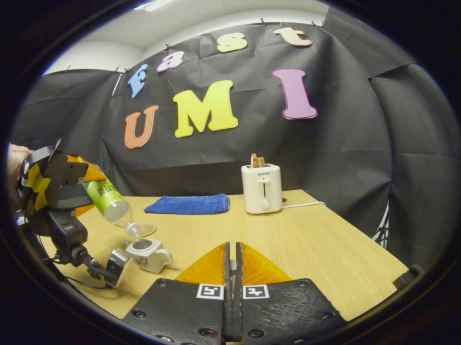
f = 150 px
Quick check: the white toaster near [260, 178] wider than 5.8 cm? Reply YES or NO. YES
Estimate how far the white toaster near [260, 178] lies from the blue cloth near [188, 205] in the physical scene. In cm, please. 32.0 cm or so.
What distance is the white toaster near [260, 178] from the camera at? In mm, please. 457 mm, roughly.
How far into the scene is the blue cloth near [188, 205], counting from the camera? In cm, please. Looks like 58.3 cm.
